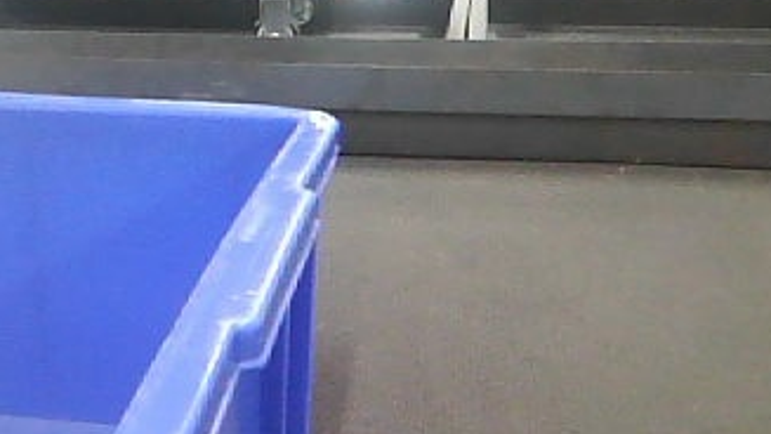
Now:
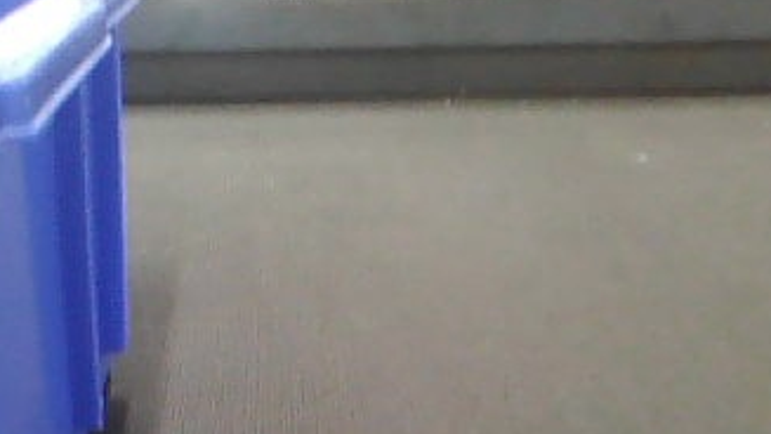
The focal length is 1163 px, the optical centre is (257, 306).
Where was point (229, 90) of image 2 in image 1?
[408, 148]
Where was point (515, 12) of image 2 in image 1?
[696, 86]
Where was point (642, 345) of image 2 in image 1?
out of view
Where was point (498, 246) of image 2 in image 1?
[657, 348]
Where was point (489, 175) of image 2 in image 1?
[655, 263]
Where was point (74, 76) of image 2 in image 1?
[291, 277]
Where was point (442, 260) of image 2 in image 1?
[601, 360]
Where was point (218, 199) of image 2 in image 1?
[392, 273]
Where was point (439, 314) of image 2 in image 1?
[594, 423]
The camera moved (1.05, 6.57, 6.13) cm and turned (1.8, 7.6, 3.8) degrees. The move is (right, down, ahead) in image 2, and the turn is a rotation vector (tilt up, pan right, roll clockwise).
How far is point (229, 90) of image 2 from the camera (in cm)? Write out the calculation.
In image 1: (408, 148)
Lens distortion: small
With the camera's turn undone = (408, 148) rotated by (-1.8, -7.6, -3.8) degrees = (243, 182)
Shift in y = 182 - 90 = 92 px
Pixels from centre = 182 - 306 = -124 px
Depth = (focal length × move down - pixels from centre × move ahead) / shift = (1163 × 6.57 - (-124) × 6.13) / 92 = (7640.91 - (-760.12)) / 92 = 8401.03 / 92 = 91.3 cm
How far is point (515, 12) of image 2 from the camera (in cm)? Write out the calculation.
In image 1: (696, 86)
Lens distortion: small
With the camera's turn undone = (696, 86) rotated by (-1.8, -7.6, -3.8) degrees = (512, 109)
Shift in y = 109 - 12 = 97 px
Pixels from centre = 109 - 306 = -197 px
Depth = (focal length × move down - pixels from centre × move ahead) / shift = (1163 × 6.57 - (-197) × 6.13) / 97 = (7640.91 - (-1207.61)) / 97 = 8848.52 / 97 = 91.2 cm
